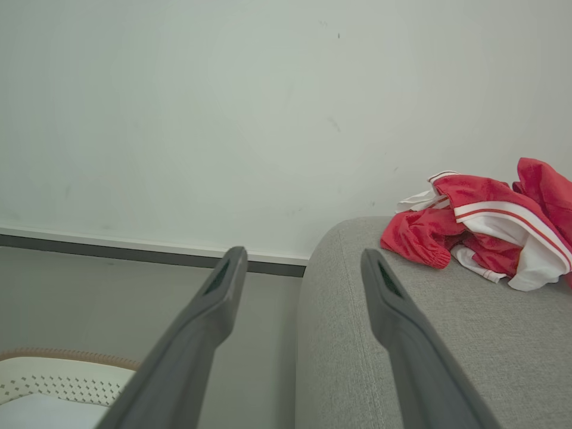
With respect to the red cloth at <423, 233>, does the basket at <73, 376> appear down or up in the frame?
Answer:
down
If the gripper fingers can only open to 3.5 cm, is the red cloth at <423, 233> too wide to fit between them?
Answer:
Yes.
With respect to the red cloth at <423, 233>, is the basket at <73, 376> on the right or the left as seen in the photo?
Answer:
left
